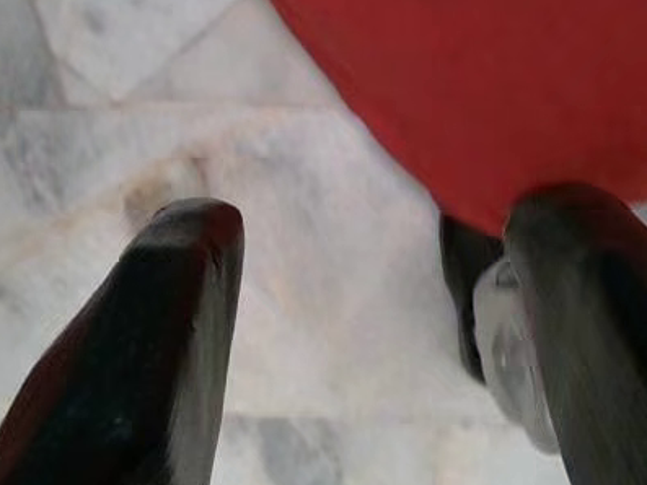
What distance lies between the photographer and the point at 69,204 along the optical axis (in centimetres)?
66.8

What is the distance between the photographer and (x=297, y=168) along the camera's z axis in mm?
636

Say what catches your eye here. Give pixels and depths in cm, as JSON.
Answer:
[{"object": "floor", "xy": [18, 38], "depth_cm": 64.1}]

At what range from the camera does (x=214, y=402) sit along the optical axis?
8.5 cm

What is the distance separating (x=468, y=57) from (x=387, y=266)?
26.6cm

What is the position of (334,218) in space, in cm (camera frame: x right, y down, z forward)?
(1.0, -2.4, 64.2)

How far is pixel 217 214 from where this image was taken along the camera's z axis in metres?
0.092

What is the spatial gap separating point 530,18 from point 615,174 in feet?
0.385

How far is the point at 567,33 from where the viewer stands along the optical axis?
1.161 feet

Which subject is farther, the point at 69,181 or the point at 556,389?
the point at 69,181

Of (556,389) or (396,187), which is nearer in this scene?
(556,389)

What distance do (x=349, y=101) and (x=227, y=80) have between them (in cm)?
13.2

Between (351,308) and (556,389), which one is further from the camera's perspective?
(351,308)

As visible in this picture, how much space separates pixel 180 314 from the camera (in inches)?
2.66

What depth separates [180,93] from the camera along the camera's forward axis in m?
0.634

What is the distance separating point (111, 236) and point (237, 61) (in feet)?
0.710

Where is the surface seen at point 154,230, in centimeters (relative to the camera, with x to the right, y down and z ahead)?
(-2.1, -0.2, 8.4)

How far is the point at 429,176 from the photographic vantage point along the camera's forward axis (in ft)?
1.841
